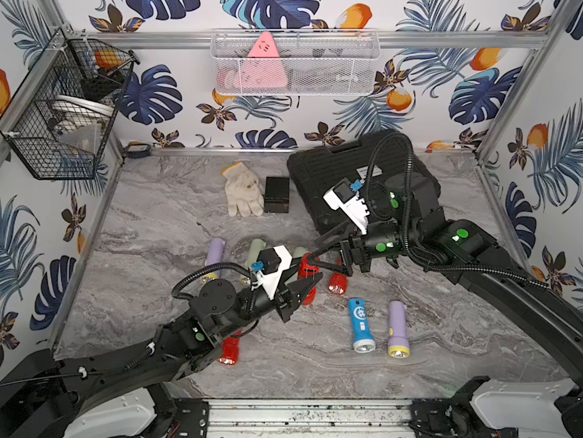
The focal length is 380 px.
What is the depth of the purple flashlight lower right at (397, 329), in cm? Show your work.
Real size ≈ 13.2 cm
Opposite edges: (397, 299), (397, 359)
Size in the image = 359 - 299 = 60 px
Distance from the camera = focal length · real size / size in the image = 380 · 13.2 / 60 = 83.6 cm
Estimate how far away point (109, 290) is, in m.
0.943
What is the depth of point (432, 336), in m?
0.874
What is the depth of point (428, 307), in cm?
91.9
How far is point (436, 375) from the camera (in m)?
0.823
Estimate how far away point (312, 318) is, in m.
0.898
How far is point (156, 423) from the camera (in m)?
0.650
